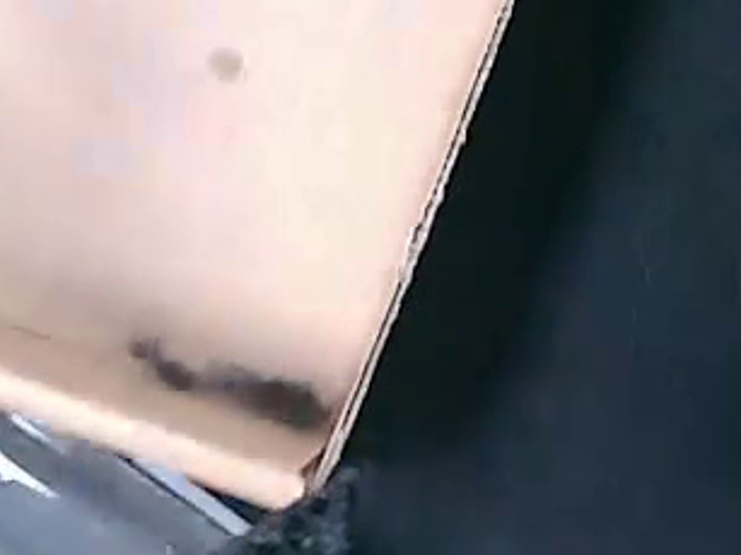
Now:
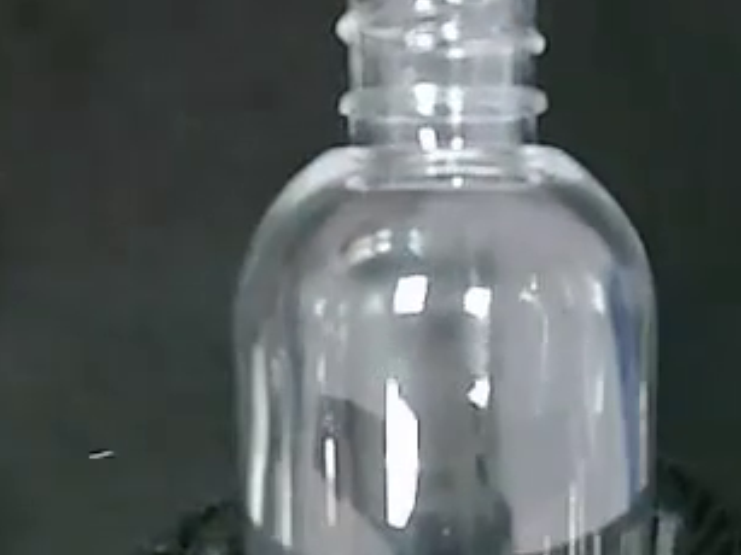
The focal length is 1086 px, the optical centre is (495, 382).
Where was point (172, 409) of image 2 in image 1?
out of view
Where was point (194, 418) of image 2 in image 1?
out of view
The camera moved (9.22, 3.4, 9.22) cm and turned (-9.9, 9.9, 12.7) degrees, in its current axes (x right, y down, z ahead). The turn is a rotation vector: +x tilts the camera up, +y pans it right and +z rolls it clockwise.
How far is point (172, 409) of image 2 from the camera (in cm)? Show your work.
In image 1: out of view, so can't triangulate
Depth ≈ 16.4 cm
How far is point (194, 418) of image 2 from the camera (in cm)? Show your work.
In image 1: out of view, so can't triangulate
Depth ≈ 16.5 cm
